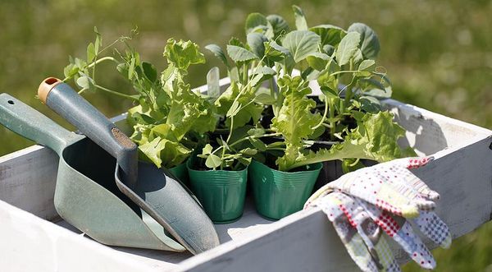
Query: Tell me the distance from the viewpoint to the crinkled green leaf @ x=365, y=143. [m] Digits only.
Result: 1.71
Query: Find the depth of the green plastic pot @ x=280, y=189. [m] Digits only.
Result: 1.70
Query: So how far away from us is the spot at x=298, y=49 in this picture (m)? Digits only.
Result: 1.76
Query: Can you tell how far the trowel handle @ x=91, y=125 is from the camera (m)? Digits only.
Result: 1.65
Query: How much is the distance from the green plastic pot @ x=280, y=189 to the trowel handle @ x=91, y=125 (m)? Digits only.
Result: 0.25
Query: How far do you reckon the crinkled green leaf @ x=365, y=143 is from the spot at x=174, y=94 (m)? Digits only.
Result: 0.24
Query: depth of the spot at x=174, y=94
[m] Digits only.
Result: 1.71
